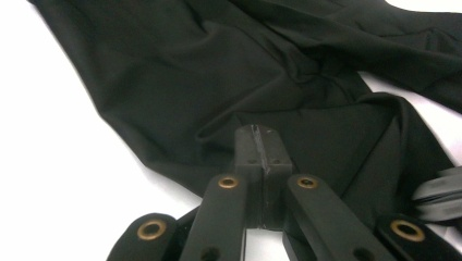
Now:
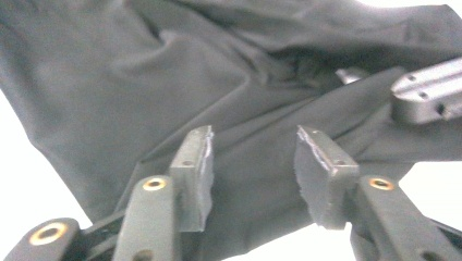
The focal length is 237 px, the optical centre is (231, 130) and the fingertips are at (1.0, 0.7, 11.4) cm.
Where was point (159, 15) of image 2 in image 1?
[203, 6]
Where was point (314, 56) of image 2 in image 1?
[340, 56]
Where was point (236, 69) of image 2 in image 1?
[271, 61]
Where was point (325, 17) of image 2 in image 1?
[353, 20]
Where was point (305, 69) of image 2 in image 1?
[330, 67]
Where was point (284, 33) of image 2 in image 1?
[319, 32]
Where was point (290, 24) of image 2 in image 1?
[326, 24]
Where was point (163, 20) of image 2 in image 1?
[206, 11]
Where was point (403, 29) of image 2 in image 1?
[426, 37]
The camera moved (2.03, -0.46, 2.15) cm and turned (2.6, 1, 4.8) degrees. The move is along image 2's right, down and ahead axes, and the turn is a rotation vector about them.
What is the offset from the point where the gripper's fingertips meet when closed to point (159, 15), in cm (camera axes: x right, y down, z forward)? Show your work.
Same point in image 1: (203, 6)
Lens distortion: small
With the camera's turn undone = (203, 6) rotated by (-2.6, -1, -4.8) degrees = (190, 22)
Disparity in x = 190 - 159 = 31 px
Pixels from centre = 190 - 231 = -41 px
Depth = (focal length * move right - pixels from centre * move ahead) / disparity = (237 * 2.03 - (-41) * 2.15) / 31 = (481.11 - (-88.15)) / 31 = 569.26 / 31 = 18.4 cm
Right of the camera = (x - centre x) * depth / focal length = (159 - 231) * 18.4 / 237 = -5.6 cm
Down from the camera = (y - centre y) * depth / focal length = (15 - 130) * 18.4 / 237 = -8.9 cm
From the fingertips = (right, down, depth) - fingertips = (-5.6, -8.9, 18.4) - (1.0, 0.7, 11.4) = (-6.6, -9.6, 7.0) cm
Would closing now pinch that exact spot? no
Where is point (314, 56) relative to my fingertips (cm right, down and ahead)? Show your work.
Same point in image 1: (340, 56)
Lens distortion: small, but the point shifts too little to triangulate reliably
Depth by eye: about 16.5 cm
Right of the camera = (x - centre x) * depth / focal length = (314 - 231) * 16.5 / 237 = 5.8 cm
Down from the camera = (y - centre y) * depth / focal length = (56 - 130) * 16.5 / 237 = -5.2 cm
From the fingertips = (right, down, depth) - fingertips = (5.8, -5.2, 16.5) - (1.0, 0.7, 11.4) = (4.8, -5.9, 5.1) cm
Would closing now pinch that exact spot? no
